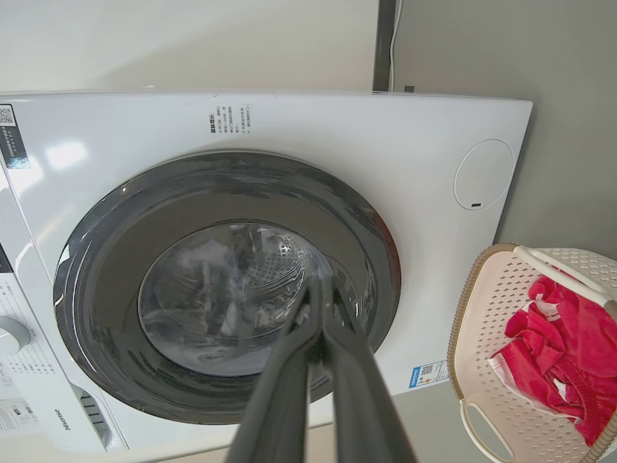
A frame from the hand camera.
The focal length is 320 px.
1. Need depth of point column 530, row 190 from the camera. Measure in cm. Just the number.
45.7
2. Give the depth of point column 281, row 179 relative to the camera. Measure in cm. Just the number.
39.0
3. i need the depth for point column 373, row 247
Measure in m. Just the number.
0.450
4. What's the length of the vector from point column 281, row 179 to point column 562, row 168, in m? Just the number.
0.366
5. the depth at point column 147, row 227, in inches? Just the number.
15.2
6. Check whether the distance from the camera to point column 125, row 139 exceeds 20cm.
Yes
